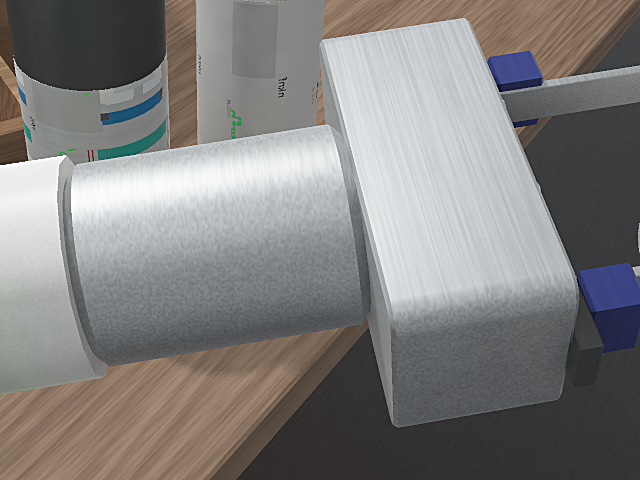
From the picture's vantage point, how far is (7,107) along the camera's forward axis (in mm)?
662

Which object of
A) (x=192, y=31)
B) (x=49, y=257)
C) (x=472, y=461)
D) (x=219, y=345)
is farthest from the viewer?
(x=472, y=461)

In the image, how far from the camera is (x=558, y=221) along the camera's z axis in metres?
1.866

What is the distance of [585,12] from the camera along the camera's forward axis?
0.905 meters

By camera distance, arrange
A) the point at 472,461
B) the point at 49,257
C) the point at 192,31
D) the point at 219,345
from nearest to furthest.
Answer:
the point at 49,257 → the point at 219,345 → the point at 192,31 → the point at 472,461

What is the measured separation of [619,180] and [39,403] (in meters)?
1.600

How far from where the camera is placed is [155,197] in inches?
10.74

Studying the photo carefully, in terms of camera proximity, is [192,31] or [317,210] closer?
[317,210]

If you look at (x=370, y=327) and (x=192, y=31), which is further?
(x=192, y=31)

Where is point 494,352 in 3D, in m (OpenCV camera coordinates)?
(0.043, 0.028, 0.260)

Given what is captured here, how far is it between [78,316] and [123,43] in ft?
0.813

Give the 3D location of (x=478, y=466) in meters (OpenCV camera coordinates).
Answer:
(0.220, 0.314, 1.453)

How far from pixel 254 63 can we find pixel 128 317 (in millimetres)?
353

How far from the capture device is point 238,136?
639mm

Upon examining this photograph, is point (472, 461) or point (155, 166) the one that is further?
point (472, 461)

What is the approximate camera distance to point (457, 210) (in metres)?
0.266

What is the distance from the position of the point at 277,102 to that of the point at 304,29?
0.158ft

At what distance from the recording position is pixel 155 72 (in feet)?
1.707

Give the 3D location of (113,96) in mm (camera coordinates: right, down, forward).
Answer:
(-100, -70, 508)

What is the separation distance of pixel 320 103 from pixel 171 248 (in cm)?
51.6

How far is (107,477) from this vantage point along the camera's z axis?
1.695 feet

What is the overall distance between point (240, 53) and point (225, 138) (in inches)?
2.50

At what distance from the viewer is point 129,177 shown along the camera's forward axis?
278mm
